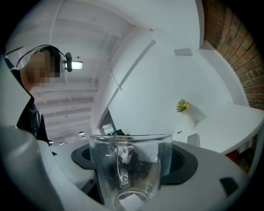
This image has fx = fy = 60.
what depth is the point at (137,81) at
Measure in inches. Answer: 44.6 in
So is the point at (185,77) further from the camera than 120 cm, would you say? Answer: No
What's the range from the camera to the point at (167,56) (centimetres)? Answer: 68.5 cm
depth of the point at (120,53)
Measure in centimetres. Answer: 128.4 cm
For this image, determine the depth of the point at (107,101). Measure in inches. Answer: 77.0 in
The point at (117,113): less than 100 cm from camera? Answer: No
